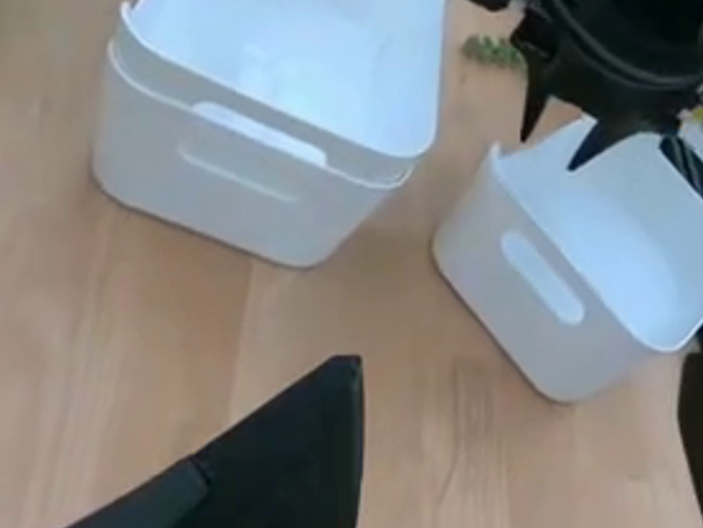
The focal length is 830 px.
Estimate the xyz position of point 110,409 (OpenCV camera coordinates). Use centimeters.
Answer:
(-9.3, 5.7, 33.4)

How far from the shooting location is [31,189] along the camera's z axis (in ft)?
1.22

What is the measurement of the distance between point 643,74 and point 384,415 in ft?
0.63

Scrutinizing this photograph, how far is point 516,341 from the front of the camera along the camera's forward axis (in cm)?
42.0

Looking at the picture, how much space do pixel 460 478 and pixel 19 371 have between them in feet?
0.64

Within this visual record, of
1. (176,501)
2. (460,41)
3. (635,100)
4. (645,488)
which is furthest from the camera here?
(460,41)

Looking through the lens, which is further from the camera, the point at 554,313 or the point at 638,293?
the point at 638,293

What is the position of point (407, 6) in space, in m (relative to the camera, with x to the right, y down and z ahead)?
(0.032, -0.144, 0.454)

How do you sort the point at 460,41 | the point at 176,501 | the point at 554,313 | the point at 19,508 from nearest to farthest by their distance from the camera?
the point at 176,501 → the point at 19,508 → the point at 554,313 → the point at 460,41

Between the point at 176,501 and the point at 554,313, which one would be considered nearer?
the point at 176,501

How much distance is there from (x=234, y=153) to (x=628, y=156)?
28.6cm

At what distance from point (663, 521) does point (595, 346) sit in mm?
110

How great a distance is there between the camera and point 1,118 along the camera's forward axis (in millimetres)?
386

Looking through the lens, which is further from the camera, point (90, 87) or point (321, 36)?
point (321, 36)

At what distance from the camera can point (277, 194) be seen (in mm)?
361

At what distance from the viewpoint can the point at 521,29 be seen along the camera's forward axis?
0.41m

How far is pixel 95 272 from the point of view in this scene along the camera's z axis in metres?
0.36

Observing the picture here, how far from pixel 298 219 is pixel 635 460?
224 millimetres

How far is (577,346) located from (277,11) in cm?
25.1

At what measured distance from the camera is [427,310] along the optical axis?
1.401ft

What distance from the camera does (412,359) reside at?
1.335 feet

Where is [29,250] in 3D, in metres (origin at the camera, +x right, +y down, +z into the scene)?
(-0.132, -0.006, 0.357)

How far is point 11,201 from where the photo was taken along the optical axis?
14.37 inches
